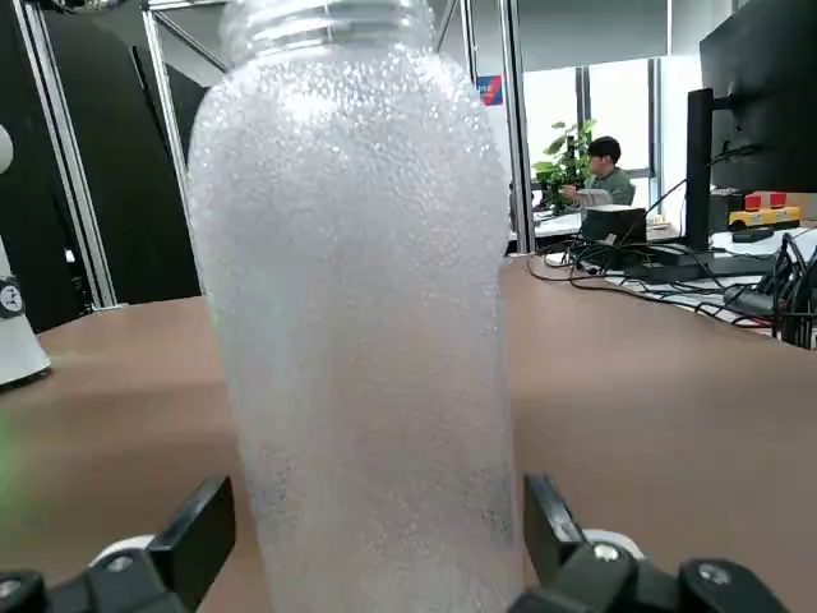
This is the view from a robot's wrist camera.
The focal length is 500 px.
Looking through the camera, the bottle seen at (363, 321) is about 4 in away.
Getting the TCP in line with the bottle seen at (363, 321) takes 0 in left and 2 in up.
